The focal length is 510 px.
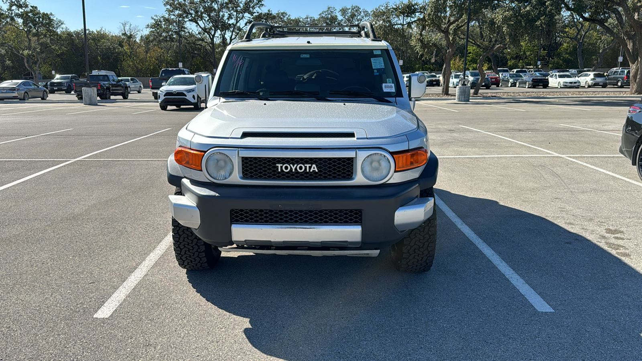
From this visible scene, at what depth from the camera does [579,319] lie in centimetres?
341

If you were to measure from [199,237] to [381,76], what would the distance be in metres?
2.26

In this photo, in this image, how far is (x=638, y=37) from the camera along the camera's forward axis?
30672mm

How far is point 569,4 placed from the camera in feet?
99.7

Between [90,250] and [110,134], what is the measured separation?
9.98 metres

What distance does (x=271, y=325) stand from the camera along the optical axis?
11.0 feet

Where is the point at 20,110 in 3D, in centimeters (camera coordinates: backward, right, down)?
(-2491, -1465, -343)

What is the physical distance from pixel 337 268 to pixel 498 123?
533 inches

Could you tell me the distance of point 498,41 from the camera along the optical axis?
4475 cm

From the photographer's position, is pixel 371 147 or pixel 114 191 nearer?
pixel 371 147

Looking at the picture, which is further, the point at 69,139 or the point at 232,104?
the point at 69,139

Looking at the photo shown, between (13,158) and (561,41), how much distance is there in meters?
81.7

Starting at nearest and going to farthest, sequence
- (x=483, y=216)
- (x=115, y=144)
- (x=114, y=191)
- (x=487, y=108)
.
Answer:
(x=483, y=216) → (x=114, y=191) → (x=115, y=144) → (x=487, y=108)

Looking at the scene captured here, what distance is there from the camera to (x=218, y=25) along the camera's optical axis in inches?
2375

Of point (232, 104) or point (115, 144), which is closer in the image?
point (232, 104)

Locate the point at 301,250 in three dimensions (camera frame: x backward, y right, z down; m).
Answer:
(-3.47, -0.13, 0.47)

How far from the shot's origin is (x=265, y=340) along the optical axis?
317 cm

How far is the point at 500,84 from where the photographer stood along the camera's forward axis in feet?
184

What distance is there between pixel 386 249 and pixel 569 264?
1.67 m

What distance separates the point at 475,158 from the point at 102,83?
30.8 meters

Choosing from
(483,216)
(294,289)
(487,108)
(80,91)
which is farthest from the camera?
(80,91)

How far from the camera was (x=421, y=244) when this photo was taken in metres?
3.91

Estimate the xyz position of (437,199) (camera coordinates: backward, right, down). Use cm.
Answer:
(-652, 149, 25)
